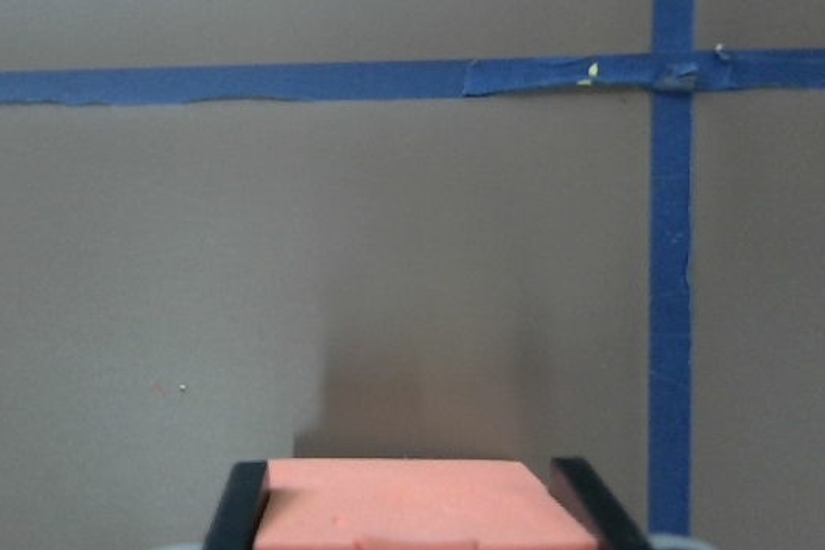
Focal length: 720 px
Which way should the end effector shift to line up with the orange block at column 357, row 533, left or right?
left
